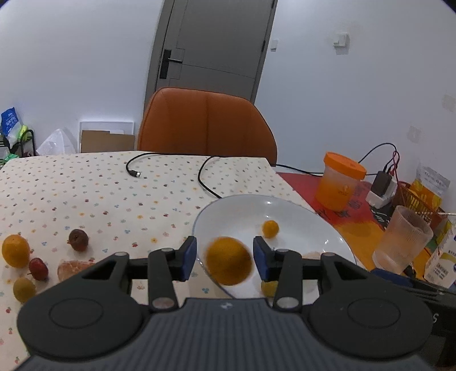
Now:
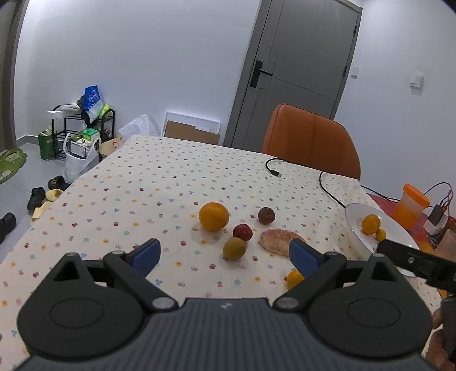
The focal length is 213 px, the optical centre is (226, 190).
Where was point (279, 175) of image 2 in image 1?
[138, 174]
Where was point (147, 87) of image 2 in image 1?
[59, 99]
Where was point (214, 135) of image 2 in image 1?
[129, 136]
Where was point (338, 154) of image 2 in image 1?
[243, 133]
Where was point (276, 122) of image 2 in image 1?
[151, 110]
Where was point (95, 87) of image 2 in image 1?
[13, 109]
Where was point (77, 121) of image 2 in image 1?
[2, 148]
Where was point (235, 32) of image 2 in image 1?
[141, 24]
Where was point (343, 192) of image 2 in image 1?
[233, 179]
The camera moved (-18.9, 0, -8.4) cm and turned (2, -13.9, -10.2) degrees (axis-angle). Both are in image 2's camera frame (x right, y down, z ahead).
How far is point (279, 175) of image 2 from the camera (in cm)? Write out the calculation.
Match in image 1: (138, 174)
Lens distortion: too large to triangulate
Estimated depth: about 48.7 cm
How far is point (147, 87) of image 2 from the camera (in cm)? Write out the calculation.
Match in image 1: (59, 99)
Lens distortion: too large to triangulate
Estimated depth: about 151.1 cm
